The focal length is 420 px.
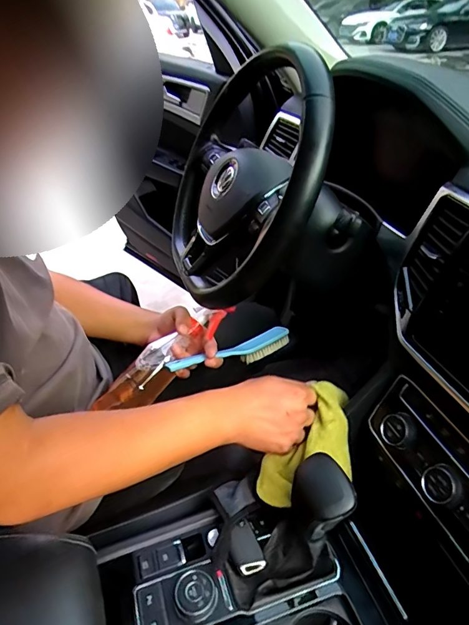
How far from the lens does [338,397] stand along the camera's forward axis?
55.3 cm

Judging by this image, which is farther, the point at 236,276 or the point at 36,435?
the point at 236,276

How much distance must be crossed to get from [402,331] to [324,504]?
214mm

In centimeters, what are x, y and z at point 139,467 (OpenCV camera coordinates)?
(-9.8, 16.0, 42.9)

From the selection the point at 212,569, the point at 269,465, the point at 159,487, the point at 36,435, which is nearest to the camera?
the point at 36,435

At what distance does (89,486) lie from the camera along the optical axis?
0.396 meters

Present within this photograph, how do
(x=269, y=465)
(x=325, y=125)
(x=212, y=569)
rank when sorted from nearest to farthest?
1. (x=325, y=125)
2. (x=212, y=569)
3. (x=269, y=465)

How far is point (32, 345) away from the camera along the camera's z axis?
51.9 centimetres

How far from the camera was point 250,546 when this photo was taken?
50.1 cm

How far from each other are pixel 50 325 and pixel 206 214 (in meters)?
0.269

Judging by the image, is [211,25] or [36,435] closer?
[36,435]

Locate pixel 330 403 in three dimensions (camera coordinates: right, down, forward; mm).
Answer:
(121, 115, 525)

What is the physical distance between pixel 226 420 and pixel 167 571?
0.196 meters

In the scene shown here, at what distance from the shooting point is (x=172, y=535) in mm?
529

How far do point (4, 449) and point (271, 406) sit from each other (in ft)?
0.940

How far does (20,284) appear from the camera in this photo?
19.96 inches

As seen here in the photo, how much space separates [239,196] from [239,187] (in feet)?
0.058

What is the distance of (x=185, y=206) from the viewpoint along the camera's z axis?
76.2 cm

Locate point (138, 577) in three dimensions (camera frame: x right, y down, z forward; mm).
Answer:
(-113, 314, 494)

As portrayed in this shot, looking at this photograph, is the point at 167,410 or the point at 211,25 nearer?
the point at 167,410

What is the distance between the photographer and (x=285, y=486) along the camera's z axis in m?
0.522

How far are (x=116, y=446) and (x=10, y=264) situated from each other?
10.06 inches

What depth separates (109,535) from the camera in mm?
573
